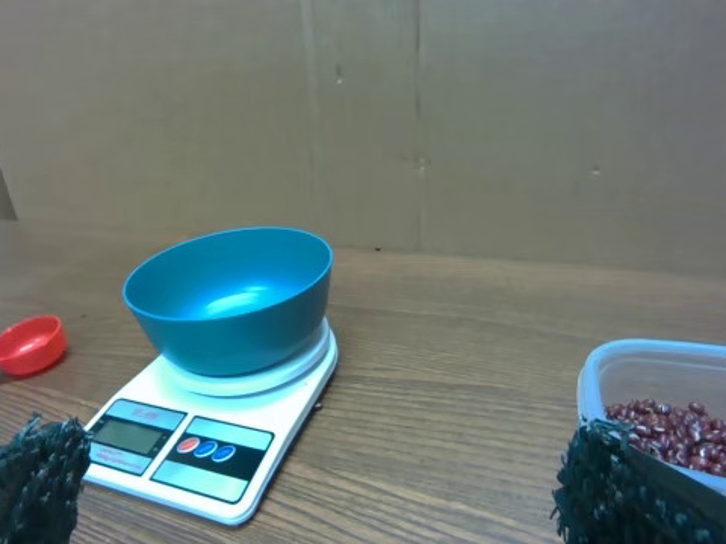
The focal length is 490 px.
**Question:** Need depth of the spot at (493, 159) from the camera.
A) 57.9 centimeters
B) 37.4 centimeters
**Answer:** A) 57.9 centimeters

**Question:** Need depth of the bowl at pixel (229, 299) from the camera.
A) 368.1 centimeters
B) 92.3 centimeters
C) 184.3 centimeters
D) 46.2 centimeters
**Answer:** D) 46.2 centimeters

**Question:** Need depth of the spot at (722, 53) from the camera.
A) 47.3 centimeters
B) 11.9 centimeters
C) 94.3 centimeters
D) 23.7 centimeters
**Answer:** A) 47.3 centimeters

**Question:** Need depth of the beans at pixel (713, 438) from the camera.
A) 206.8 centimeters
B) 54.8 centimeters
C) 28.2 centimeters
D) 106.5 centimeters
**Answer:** C) 28.2 centimeters

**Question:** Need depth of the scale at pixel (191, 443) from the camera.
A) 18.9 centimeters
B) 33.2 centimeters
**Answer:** B) 33.2 centimeters

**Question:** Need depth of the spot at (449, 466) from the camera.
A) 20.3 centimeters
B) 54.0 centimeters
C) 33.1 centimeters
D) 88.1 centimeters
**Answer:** C) 33.1 centimeters

